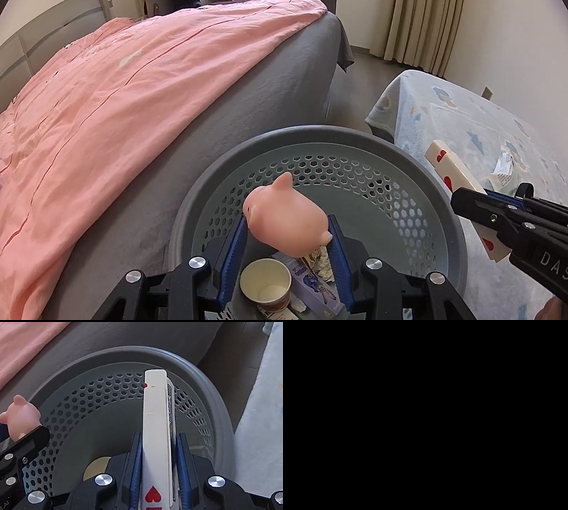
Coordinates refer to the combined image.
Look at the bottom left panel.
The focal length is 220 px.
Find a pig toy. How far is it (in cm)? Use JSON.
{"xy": [22, 417], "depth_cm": 15.4}
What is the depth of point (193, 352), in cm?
54.8
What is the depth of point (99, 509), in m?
0.065
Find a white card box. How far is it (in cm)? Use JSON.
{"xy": [156, 449], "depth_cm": 10.7}
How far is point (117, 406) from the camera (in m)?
0.339
